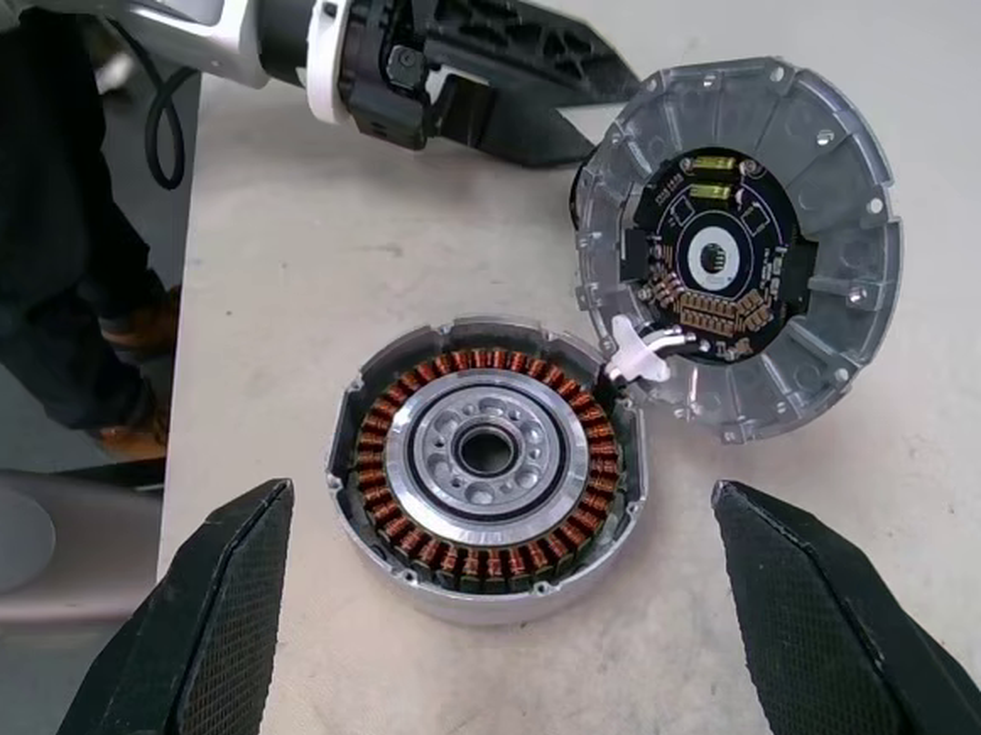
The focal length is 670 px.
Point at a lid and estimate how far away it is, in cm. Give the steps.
Location: (742, 235)
Opposite edges: (728, 63), (749, 440)
Apparent size = √((749 − 728)² + (440 − 63)²) = 378 px
Actual size ≈ 7.9 cm
Depth = focal length × actual size ÷ apparent size = 670 × 7.9 ÷ 378 = 14.0 cm
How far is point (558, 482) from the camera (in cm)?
17.7
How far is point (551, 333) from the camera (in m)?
0.197
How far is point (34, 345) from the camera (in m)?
0.771
